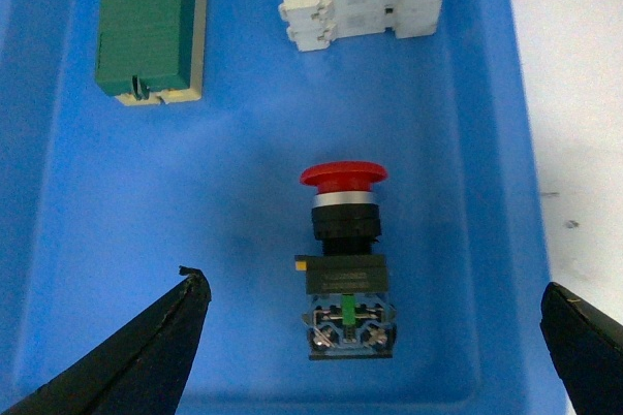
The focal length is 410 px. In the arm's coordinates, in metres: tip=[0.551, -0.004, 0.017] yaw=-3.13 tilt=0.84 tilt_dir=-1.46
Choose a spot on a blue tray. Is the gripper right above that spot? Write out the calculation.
Blue tray: at (103, 227)
Going straight down, the gripper lands at: (367, 294)
Error right in the image ~ -0.131 m
Error up in the image ~ 0.032 m
Image right, in the arm's axes = (cos(yaw), sin(yaw)) = (cos(-3.13), sin(-3.13)) = (-1.000, -0.012)
Image up, in the arm's axes = (-sin(yaw), cos(yaw)) = (0.012, -1.000)
Move = error right * image right + error up * image up = -0.131 * (-1.000, -0.012) + 0.032 * (0.012, -1.000) = (0.131, -0.030) m
New position = tip + move = (0.551, -0.004) + (0.131, -0.030) = (0.682, -0.034) m
Length of the move = sqrt(0.131**2 + (-0.030)**2) = 0.134 m
Lined up (within 0.02 m)? 0.134 >= 0.02, so no
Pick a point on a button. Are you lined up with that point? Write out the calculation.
Button: at (344, 259)
Going straight down, the gripper lands at: (367, 294)
Error right in the image ~ -0.009 m
Error up in the image ~ 0.012 m
Image right, in the arm's axes = (cos(yaw), sin(yaw)) = (cos(-3.13), sin(-3.13)) = (-1.000, -0.012)
Image up, in the arm's axes = (-sin(yaw), cos(yaw)) = (0.012, -1.000)
Move = error right * image right + error up * image up = -0.009 * (-1.000, -0.012) + 0.012 * (0.012, -1.000) = (0.009, -0.012) m
New position = tip + move = (0.551, -0.004) + (0.009, -0.012) = (0.560, -0.016) m
Length of the move = sqrt(0.009**2 + (-0.012)**2) = 0.015 m
Lined up (within 0.02 m)? 0.015 < 0.02, so yes
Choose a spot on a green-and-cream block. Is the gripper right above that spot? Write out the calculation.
Green-and-cream block: at (150, 20)
Going straight down, the gripper lands at: (367, 294)
Error right in the image ~ -0.102 m
Error up in the image ~ 0.123 m
Image right, in the arm's axes = (cos(yaw), sin(yaw)) = (cos(-3.13), sin(-3.13)) = (-1.000, -0.012)
Image up, in the arm's axes = (-sin(yaw), cos(yaw)) = (0.012, -1.000)
Move = error right * image right + error up * image up = -0.102 * (-1.000, -0.012) + 0.123 * (0.012, -1.000) = (0.103, -0.122) m
New position = tip + move = (0.551, -0.004) + (0.103, -0.122) = (0.654, -0.126) m
Length of the move = sqrt(0.103**2 + (-0.122)**2) = 0.160 m
Lined up (within 0.02 m)? 0.160 >= 0.02, so no
